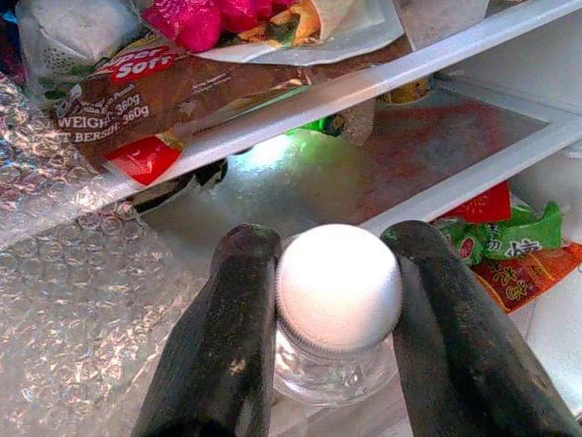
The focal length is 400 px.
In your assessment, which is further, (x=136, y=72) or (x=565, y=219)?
(x=565, y=219)

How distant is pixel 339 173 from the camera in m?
0.500

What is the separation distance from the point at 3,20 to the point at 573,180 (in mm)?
595

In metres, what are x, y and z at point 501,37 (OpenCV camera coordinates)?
(0.157, -0.135, 0.291)

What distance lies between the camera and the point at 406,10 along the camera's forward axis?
25.8cm

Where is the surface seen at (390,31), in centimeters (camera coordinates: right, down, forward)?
(5.3, -9.9, 20.9)

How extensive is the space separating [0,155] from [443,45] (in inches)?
10.92

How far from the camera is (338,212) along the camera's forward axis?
43.9 centimetres

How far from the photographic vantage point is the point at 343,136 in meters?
0.538

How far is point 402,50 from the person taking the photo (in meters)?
0.208

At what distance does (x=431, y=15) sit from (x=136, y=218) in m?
0.235

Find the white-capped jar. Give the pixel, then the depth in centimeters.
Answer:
[339, 291], 8.1 centimeters

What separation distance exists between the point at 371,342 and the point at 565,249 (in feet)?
1.895

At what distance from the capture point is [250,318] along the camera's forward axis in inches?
2.53

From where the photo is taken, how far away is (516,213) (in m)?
0.485

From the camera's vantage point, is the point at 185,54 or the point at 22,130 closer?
the point at 22,130

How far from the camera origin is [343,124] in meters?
0.525

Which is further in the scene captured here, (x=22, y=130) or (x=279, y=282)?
(x=22, y=130)
